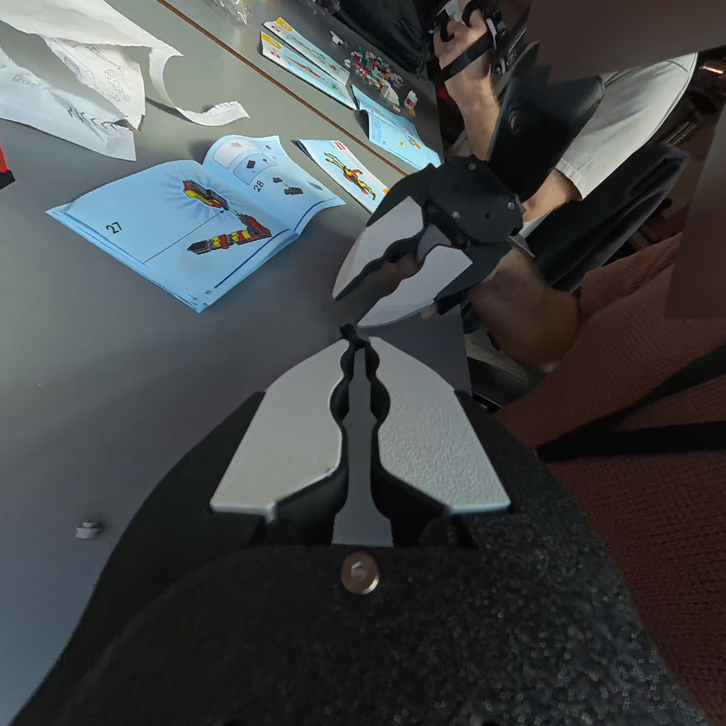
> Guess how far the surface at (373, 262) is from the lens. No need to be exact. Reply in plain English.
The estimated depth of the surface at (373, 262) from the camera is 21 centimeters.
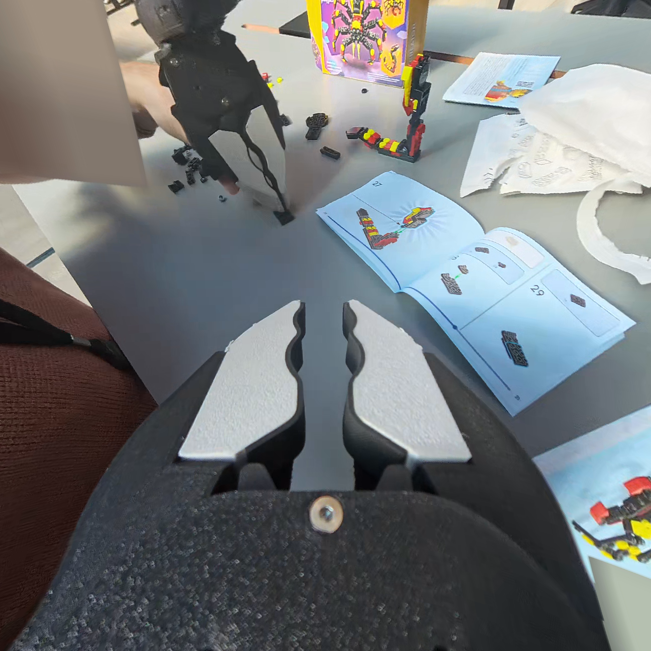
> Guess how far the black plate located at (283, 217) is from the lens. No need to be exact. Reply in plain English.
The estimated depth of the black plate located at (283, 217) from the camera is 30 centimeters.
